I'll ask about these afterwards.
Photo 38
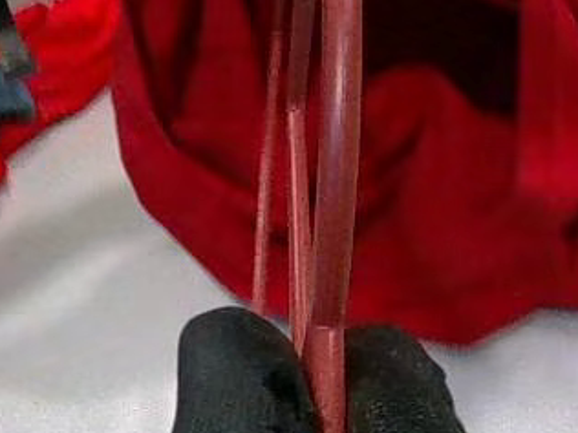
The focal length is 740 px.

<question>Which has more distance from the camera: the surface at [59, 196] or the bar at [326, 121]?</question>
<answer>the surface at [59, 196]</answer>
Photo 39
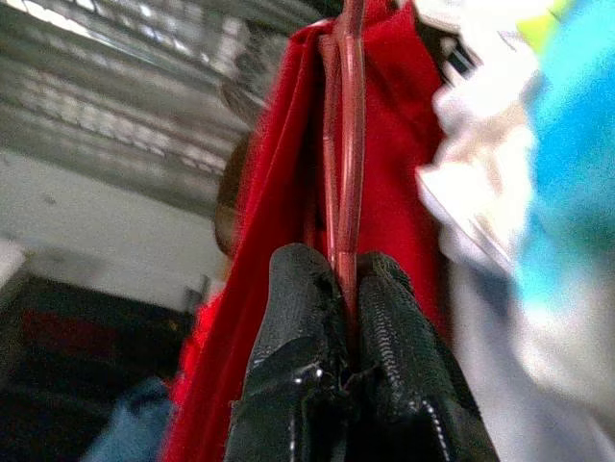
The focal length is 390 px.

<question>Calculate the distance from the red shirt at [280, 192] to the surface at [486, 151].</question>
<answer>8.6 centimeters</answer>
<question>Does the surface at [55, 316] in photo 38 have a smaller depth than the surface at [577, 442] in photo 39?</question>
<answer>no</answer>
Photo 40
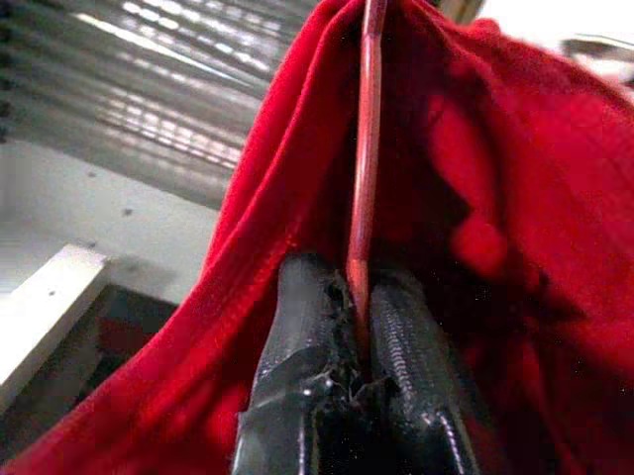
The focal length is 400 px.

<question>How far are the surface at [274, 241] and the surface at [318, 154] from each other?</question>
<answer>2.3 centimeters</answer>
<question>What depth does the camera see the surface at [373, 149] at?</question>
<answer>8.2 centimeters</answer>
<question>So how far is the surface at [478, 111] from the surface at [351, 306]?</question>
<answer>5.7 centimeters</answer>
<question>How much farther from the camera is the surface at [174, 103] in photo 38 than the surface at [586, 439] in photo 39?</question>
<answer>13.8 centimeters</answer>
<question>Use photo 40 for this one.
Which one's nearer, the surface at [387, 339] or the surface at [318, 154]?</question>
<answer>the surface at [387, 339]</answer>
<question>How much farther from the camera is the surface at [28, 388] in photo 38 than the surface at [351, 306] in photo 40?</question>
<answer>23.7 centimeters</answer>
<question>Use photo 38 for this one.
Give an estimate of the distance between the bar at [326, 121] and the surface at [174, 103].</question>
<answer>20.0 centimeters</answer>
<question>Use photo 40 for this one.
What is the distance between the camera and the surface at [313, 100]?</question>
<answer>9.1 centimeters</answer>
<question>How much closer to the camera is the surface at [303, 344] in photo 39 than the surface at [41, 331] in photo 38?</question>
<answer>28.0 centimeters</answer>
